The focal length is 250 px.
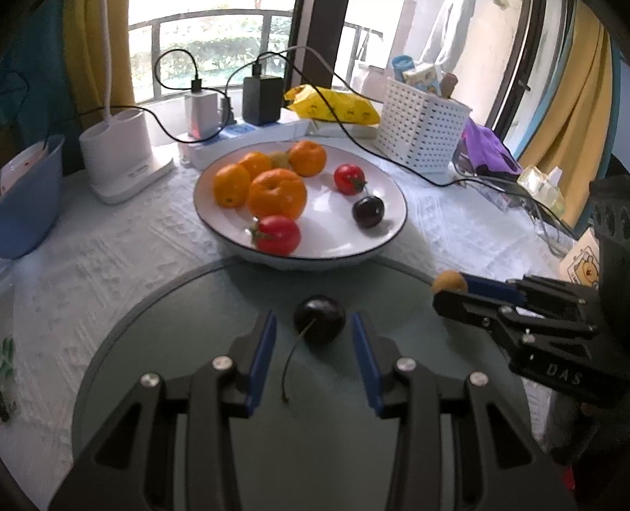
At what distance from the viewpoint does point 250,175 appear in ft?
0.685

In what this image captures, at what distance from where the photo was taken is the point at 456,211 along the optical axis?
264 mm

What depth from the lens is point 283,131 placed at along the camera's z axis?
0.305 m

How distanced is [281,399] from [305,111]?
0.350 m

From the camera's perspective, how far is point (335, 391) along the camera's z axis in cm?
12.1

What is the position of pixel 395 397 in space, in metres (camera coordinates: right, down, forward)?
(0.025, 0.044, 0.065)

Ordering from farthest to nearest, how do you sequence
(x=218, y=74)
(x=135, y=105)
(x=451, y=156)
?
(x=218, y=74)
(x=451, y=156)
(x=135, y=105)

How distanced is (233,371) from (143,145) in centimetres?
28.6

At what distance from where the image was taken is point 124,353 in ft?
0.356

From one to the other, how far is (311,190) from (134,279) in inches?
6.90

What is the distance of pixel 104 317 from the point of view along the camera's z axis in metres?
0.120

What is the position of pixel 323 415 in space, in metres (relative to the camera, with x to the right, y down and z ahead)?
(0.005, 0.085, 0.111)

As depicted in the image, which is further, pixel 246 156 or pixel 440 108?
pixel 440 108

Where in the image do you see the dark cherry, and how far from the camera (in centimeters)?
(320, 318), 12.8 centimeters

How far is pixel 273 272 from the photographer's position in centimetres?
16.9

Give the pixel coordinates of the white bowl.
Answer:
(378, 242)

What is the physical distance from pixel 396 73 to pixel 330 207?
0.717ft

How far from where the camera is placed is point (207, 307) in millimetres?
143

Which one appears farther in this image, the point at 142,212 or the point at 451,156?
the point at 451,156
